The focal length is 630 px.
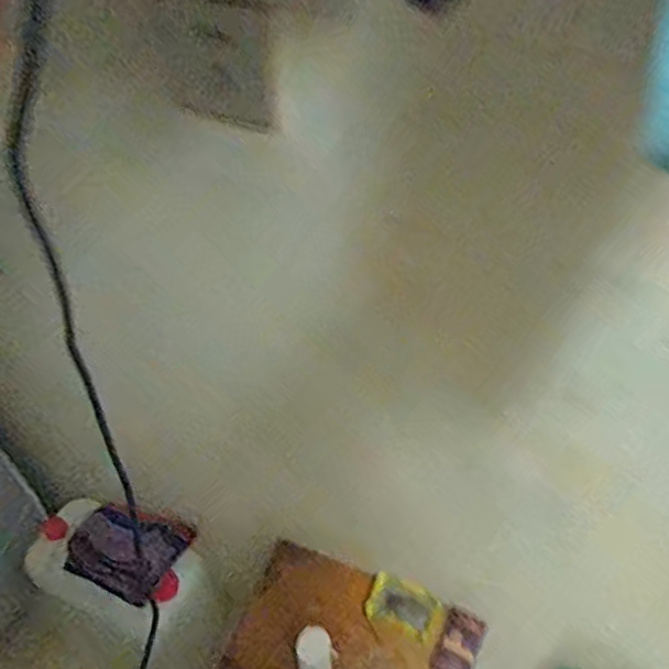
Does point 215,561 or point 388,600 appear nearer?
point 388,600

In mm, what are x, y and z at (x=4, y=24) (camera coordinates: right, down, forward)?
(-98, -92, 185)

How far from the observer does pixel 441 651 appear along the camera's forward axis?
93.2 cm

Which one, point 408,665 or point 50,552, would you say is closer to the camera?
point 408,665

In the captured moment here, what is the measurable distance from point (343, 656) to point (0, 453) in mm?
648

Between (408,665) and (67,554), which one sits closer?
(408,665)

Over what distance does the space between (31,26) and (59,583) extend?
115.9 cm

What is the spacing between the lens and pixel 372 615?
96.8 centimetres

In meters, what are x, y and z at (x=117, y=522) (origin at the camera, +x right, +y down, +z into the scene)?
(-0.409, 0.353, 1.175)

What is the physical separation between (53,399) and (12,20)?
0.95 metres

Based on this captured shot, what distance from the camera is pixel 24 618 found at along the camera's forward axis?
1.11 m

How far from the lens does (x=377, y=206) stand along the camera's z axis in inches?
38.20

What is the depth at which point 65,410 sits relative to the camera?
1.06 meters

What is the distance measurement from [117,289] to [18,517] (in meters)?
0.47

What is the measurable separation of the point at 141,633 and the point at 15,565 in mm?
258

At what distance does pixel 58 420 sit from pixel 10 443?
82mm

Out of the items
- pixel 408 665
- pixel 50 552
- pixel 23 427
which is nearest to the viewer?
pixel 408 665

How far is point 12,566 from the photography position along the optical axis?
1.13 m

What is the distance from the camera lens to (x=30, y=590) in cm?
112.7

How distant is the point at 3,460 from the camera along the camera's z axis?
41.45 inches

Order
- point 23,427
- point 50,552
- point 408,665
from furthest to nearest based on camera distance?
point 50,552 > point 23,427 > point 408,665

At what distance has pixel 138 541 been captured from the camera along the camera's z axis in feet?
3.84

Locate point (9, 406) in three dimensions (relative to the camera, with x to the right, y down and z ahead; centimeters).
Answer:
(-51.6, 11.4, 99.2)
